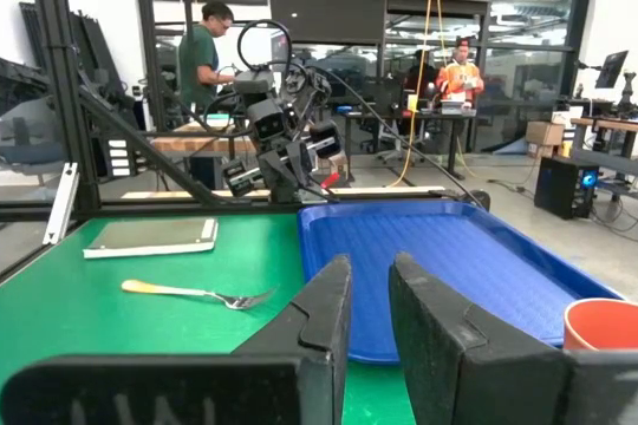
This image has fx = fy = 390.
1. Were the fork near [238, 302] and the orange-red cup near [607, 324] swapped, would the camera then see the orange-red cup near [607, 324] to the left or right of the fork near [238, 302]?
left
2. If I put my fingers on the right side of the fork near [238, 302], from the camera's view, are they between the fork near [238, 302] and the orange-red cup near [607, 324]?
yes
